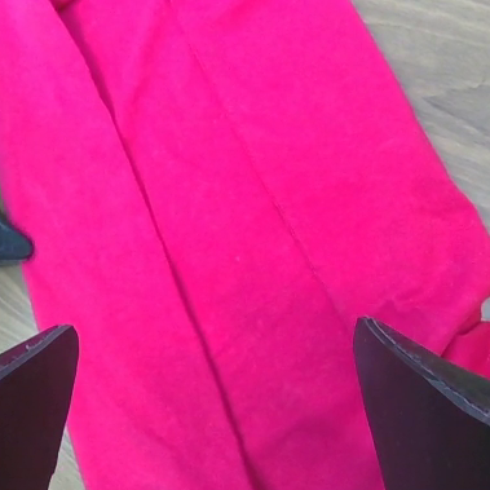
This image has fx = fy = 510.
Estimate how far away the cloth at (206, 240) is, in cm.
30.9
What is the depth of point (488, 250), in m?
0.26
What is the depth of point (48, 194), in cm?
34.0
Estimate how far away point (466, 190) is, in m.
0.27
